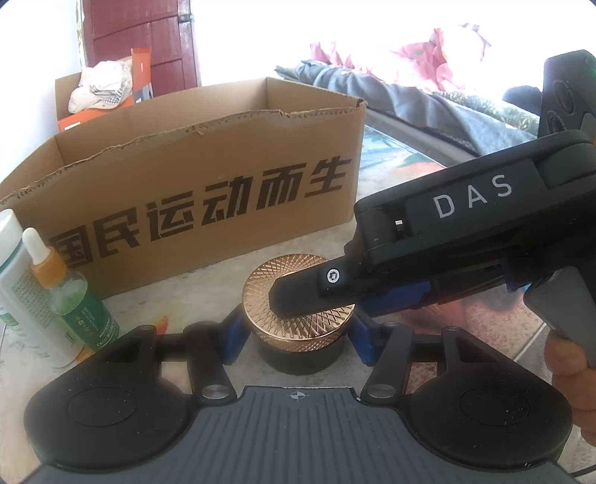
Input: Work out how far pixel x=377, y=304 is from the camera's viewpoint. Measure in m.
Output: Around 0.152 m
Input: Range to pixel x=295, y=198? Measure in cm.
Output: Around 20.7 cm
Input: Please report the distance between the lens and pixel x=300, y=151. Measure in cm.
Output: Around 18.2 cm
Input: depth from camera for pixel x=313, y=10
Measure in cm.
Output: Around 152.7 cm
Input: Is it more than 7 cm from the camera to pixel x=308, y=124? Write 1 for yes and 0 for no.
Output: 1
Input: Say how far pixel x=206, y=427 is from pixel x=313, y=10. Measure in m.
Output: Around 2.316 m
